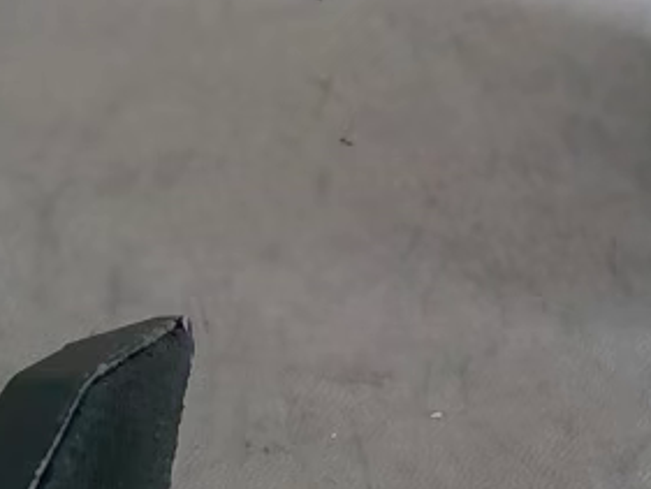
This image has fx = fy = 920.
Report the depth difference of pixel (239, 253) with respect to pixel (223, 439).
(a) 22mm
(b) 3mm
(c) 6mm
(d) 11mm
(a)
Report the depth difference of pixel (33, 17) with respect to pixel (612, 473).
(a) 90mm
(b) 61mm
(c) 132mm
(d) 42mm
(d)
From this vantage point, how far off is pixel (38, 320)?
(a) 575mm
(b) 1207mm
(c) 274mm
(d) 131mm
(d)
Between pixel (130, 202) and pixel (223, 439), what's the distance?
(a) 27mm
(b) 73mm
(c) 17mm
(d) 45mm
(d)
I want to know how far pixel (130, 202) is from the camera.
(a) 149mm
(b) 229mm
(a)
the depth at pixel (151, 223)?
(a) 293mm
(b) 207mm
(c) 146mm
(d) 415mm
(c)
